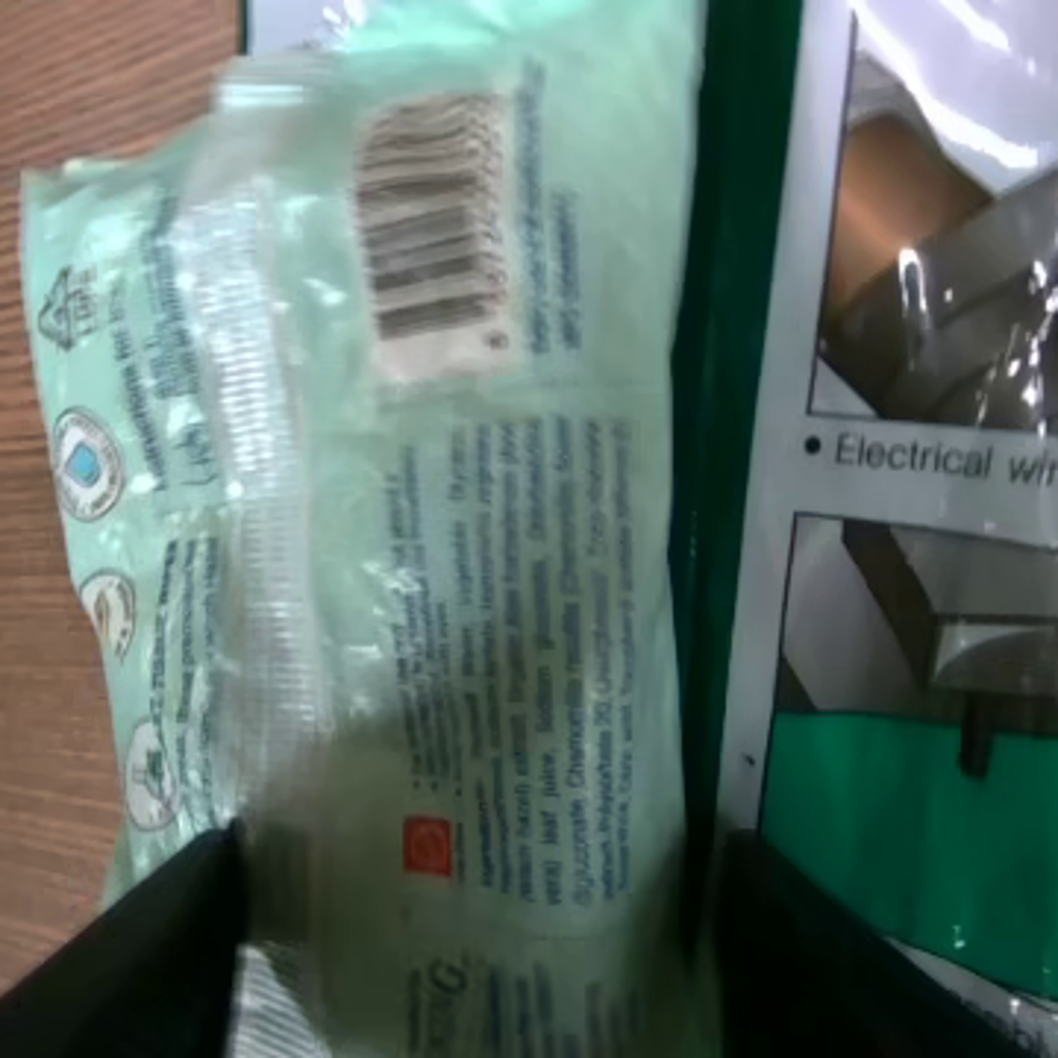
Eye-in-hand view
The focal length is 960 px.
Please state where the barcode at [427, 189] is relative to the camera as three numbers (x, y, z) in inches, using axes x right, y down, z forward. Answer: [-0.2, -1.2, 3.3]
